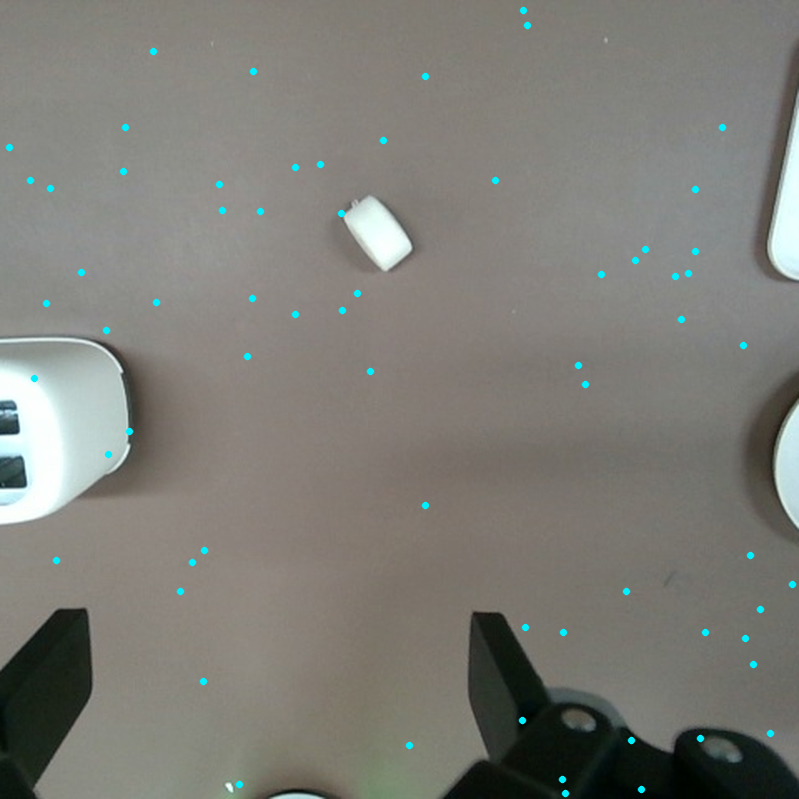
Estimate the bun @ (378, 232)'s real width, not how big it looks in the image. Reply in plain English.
Just about 1.5 inches.

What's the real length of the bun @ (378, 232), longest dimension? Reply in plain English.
Around 2.6 inches long.

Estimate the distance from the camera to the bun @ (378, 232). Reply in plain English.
Depth: 21.8 inches.

